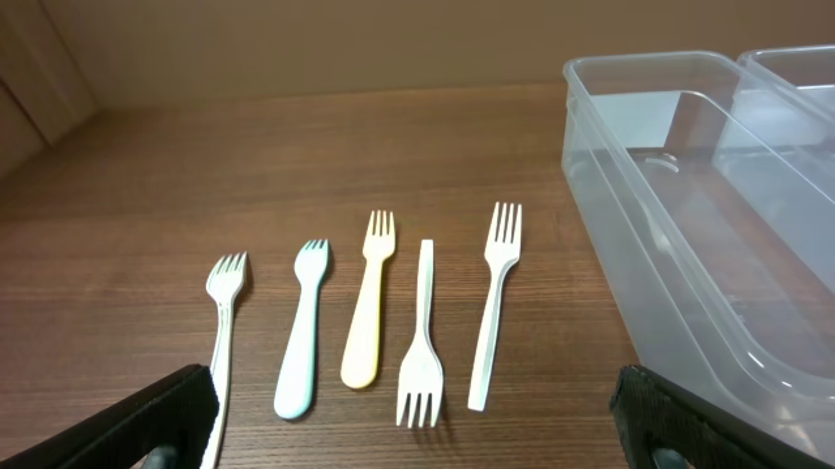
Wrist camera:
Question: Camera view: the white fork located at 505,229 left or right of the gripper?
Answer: Hmm, right.

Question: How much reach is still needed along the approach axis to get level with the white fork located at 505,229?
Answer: About 25.3cm.

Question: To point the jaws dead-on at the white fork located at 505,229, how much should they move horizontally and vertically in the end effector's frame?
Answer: You'd move 7.4cm to the right and 8.1cm down.

